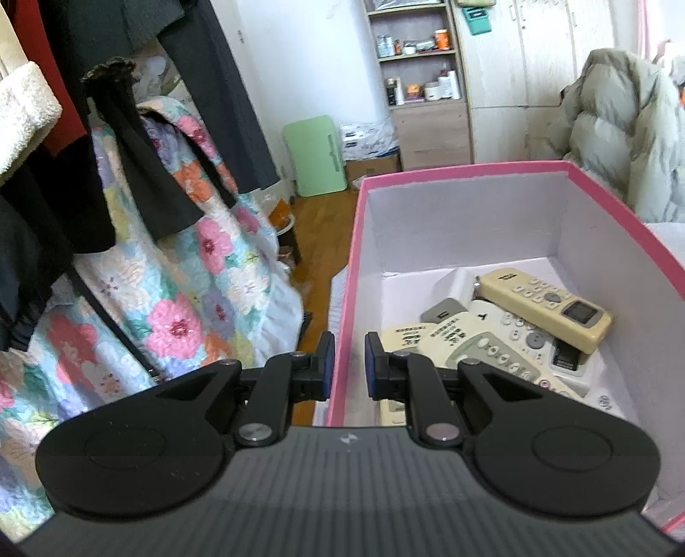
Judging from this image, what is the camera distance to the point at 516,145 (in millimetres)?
1718

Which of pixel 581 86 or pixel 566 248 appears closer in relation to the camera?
pixel 566 248

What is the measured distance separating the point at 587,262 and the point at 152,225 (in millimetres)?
821

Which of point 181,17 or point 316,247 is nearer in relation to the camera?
point 181,17

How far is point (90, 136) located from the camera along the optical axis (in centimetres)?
32.7

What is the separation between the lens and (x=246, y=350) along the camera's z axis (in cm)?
93.5

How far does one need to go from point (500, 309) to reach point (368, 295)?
4.52 inches

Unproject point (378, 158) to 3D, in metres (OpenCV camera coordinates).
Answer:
(0.215, -0.731, 2.049)

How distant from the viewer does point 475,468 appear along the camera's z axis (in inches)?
1.90

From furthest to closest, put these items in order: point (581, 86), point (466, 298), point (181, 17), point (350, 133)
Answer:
point (350, 133) > point (581, 86) > point (181, 17) > point (466, 298)

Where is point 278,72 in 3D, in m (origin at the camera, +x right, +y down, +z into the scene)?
(-0.479, -1.376, 1.917)

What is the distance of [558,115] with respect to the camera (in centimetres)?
101.4

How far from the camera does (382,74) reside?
1.635 meters

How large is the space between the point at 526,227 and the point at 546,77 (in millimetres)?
1886

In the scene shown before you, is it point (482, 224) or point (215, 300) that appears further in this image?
point (215, 300)

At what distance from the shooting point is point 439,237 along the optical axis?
30.3 cm

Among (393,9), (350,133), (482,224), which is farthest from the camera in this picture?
(350,133)

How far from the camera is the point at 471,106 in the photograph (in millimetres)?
1631

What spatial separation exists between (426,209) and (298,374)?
230 mm

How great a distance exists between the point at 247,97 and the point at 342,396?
0.828m

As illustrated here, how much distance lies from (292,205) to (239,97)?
5.544 ft

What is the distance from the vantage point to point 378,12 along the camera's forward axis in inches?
54.94

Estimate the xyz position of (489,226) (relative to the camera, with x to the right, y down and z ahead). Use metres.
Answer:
(0.139, -0.040, 0.287)
